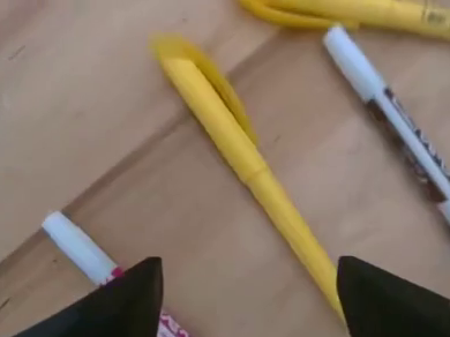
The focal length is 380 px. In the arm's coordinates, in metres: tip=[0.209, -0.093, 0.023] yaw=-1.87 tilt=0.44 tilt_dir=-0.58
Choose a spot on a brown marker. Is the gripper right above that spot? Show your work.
Brown marker: pixel (430, 184)
Where the gripper would land: (233, 266)
Error right in the picture ≈ 0.078 m
Error up in the picture ≈ 0.033 m
Picture right, in the arm's axes = (cos(yaw), sin(yaw)) = (cos(-1.87), sin(-1.87)) = (-0.295, -0.956)
Picture up, in the arm's axes = (-sin(yaw), cos(yaw)) = (0.956, -0.295)
Move = error right × picture right + error up × picture up = 0.078 × (-0.295, -0.956) + 0.033 × (0.956, -0.295) = (0.009, -0.084) m
Target = tip + move = (0.209, -0.093) + (0.009, -0.084) = (0.218, -0.177) m
Length of the move = √(0.009² + (-0.084)²) = 0.084 m
Lined up (within 0.02 m)? 0.084 ≥ 0.02, so no
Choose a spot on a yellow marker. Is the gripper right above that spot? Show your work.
Yellow marker: pixel (245, 162)
Where the gripper would land: (233, 266)
Error right in the picture ≈ 0.003 m
Error up in the picture ≈ 0.041 m
Picture right, in the arm's axes = (cos(yaw), sin(yaw)) = (cos(-1.87), sin(-1.87)) = (-0.295, -0.956)
Picture up, in the arm's axes = (-sin(yaw), cos(yaw)) = (0.956, -0.295)
Move = error right × picture right + error up × picture up = 0.003 × (-0.295, -0.956) + 0.041 × (0.956, -0.295) = (0.038, -0.015) m
Target = tip + move = (0.209, -0.093) + (0.038, -0.015) = (0.247, -0.108) m
Length of the move = √(0.038² + (-0.015)²) = 0.041 m
Lined up (within 0.02 m)? 0.041 ≥ 0.02, so no
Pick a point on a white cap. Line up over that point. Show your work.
White cap: pixel (79, 246)
Where the gripper would land: (233, 266)
Error right in the picture ≈ -0.059 m
Error up in the picture ≈ 0.008 m
Picture right, in the arm's axes = (cos(yaw), sin(yaw)) = (cos(-1.87), sin(-1.87)) = (-0.295, -0.956)
Picture up, in the arm's axes = (-sin(yaw), cos(yaw)) = (0.956, -0.295)
Move = error right × picture right + error up × picture up = -0.059 × (-0.295, -0.956) + 0.008 × (0.956, -0.295) = (0.025, 0.054) m
Target = tip + move = (0.209, -0.093) + (0.025, 0.054) = (0.234, -0.039) m
Length of the move = √(0.025² + 0.054²) = 0.060 m
Lined up to begin with (within 0.02 m)? 0.060 ≥ 0.02, so no
